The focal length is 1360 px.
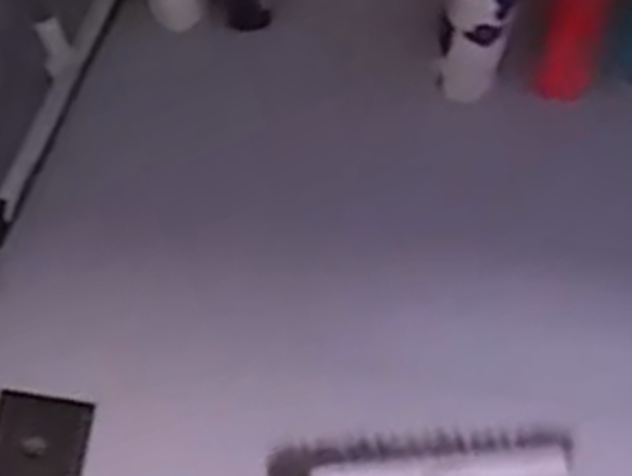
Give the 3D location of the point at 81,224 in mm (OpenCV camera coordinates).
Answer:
(-252, -14, 1454)

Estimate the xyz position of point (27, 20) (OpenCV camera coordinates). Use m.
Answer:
(-0.294, -0.221, 1.368)

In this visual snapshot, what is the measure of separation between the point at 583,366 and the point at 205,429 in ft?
1.452

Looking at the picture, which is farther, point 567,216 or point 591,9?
point 567,216

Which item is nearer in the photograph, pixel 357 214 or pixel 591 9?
pixel 591 9

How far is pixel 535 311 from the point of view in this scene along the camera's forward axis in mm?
1586

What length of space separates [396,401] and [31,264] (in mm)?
448

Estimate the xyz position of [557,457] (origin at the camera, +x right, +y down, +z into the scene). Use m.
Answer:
(0.213, 0.194, 1.227)

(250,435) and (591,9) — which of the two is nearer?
(591,9)

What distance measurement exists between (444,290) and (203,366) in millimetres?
294

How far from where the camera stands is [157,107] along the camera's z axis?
1.502 m

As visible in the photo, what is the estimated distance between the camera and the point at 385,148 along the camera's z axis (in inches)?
62.40

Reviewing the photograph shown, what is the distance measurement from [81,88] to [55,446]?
382 mm

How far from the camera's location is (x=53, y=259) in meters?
1.438

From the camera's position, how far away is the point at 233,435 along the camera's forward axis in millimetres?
1499

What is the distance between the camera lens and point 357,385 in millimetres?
1569

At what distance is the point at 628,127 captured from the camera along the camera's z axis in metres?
1.525

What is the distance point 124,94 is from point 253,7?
0.559 feet

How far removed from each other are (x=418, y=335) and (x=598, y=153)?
0.291 m

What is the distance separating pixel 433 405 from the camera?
1594 mm

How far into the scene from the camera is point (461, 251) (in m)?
1.588
